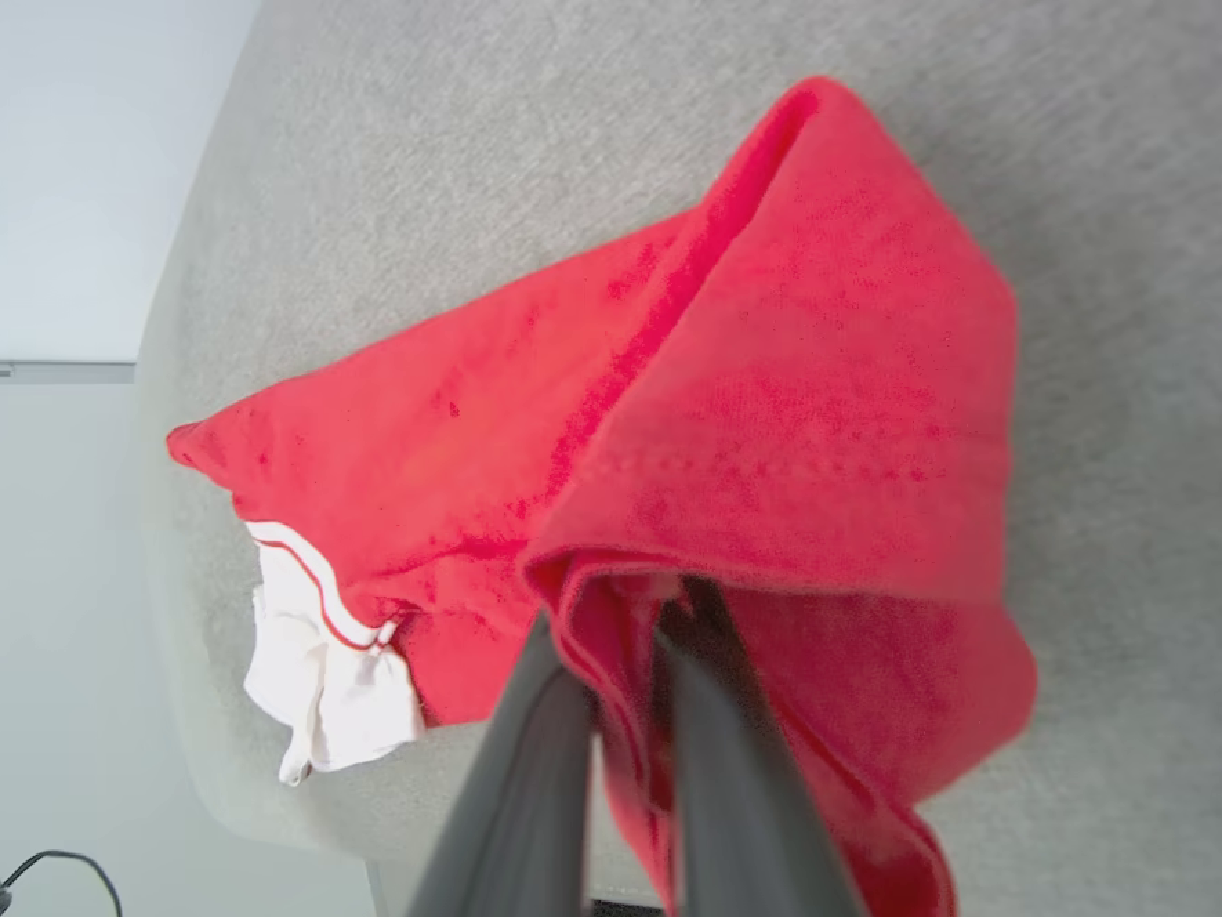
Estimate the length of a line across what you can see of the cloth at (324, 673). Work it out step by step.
Actual size ~ 12.7 cm
Edge pixels: (274, 523), (354, 762)
Size in the image = sqrt((354 - 274)**2 + (762 - 523)**2) = 252 px
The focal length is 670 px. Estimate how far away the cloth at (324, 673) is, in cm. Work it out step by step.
Depth = focal length * actual size / size in the image = 670 * 12.7 / 252 = 33.8 cm
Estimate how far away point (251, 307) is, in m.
0.387
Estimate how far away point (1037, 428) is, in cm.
12.6
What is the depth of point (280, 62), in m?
0.340
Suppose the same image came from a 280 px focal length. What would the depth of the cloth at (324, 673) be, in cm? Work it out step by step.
Depth = focal length * actual size / size in the image = 280 * 12.7 / 252 = 14.1 cm
